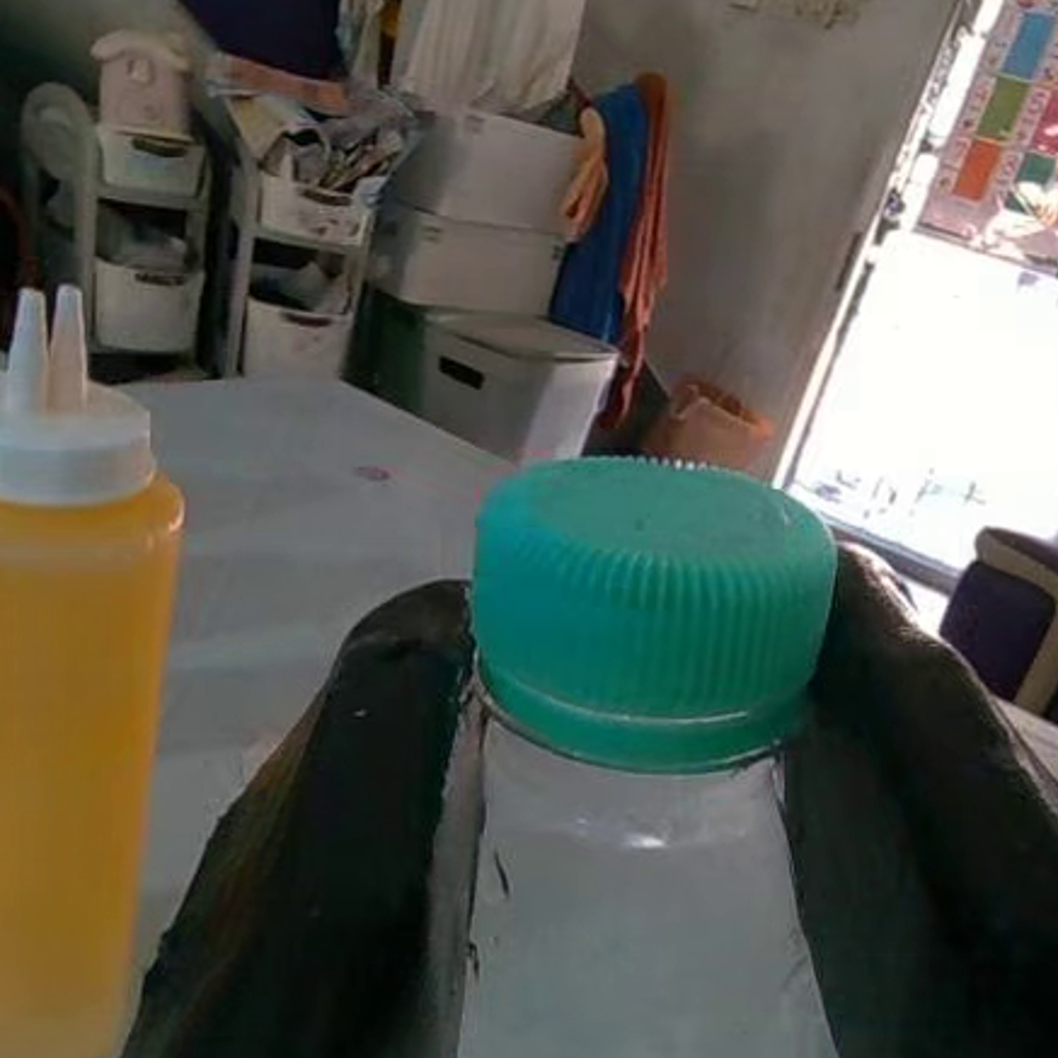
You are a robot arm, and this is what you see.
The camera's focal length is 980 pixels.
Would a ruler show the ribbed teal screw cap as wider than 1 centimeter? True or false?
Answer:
true
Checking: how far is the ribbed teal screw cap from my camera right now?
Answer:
6.8 centimeters
